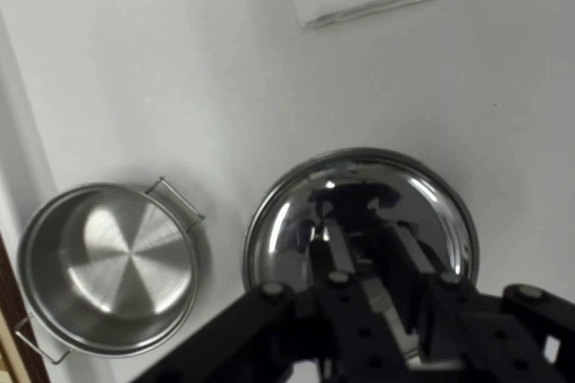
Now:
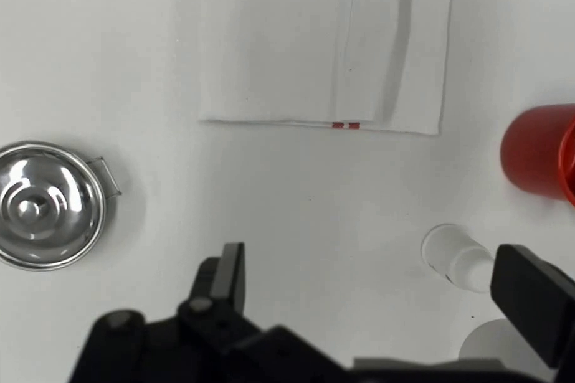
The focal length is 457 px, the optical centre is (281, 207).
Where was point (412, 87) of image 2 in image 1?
out of view
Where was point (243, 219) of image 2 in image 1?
hidden
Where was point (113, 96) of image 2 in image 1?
[177, 31]
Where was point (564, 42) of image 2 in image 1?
out of view
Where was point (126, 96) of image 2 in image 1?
[193, 26]
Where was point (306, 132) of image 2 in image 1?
out of view
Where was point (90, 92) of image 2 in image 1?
[145, 36]
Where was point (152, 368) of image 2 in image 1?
on the gripper
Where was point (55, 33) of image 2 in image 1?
out of view
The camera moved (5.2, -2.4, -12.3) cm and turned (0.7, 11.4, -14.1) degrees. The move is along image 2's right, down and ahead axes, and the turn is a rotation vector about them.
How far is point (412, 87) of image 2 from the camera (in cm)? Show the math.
Same point in image 1: out of view, so can't triangulate
Depth ≈ 38.3 cm
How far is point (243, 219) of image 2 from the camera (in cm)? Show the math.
Same point in image 1: hidden, so can't triangulate
Depth ≈ 39.8 cm
